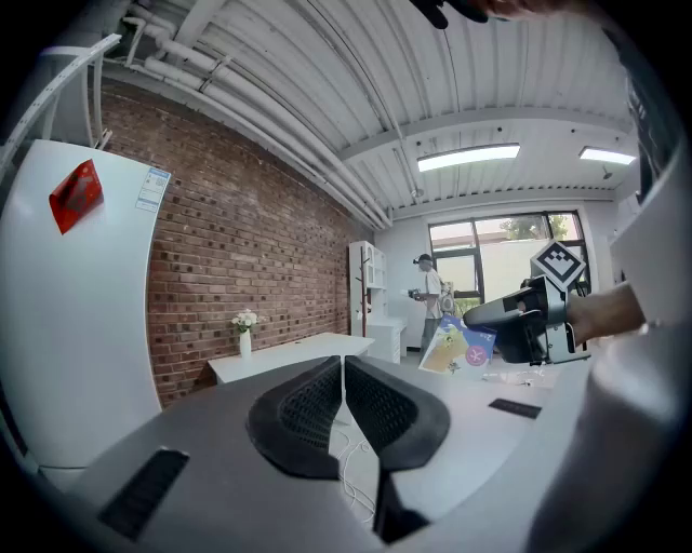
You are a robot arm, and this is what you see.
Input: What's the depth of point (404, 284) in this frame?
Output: 3172 millimetres
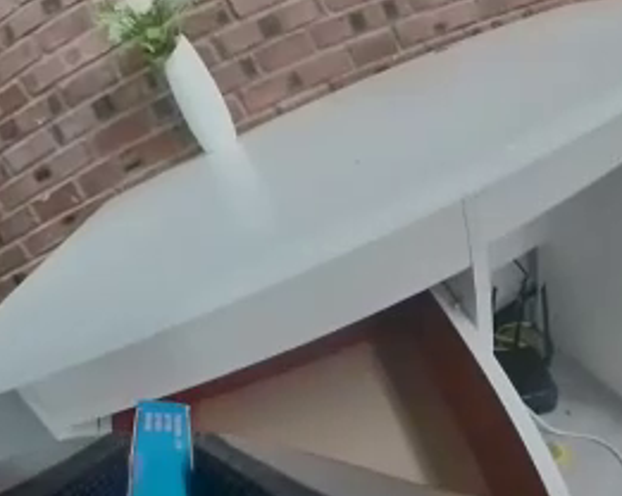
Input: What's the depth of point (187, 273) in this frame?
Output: 169 millimetres
